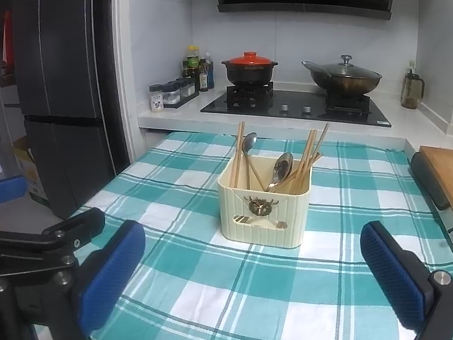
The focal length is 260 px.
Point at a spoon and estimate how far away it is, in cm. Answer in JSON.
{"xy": [283, 165], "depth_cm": 51.3}
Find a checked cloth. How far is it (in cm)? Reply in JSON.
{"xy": [214, 319], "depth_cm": 32.2}
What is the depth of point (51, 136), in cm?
115.5
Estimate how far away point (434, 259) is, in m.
0.39
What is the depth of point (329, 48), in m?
1.28
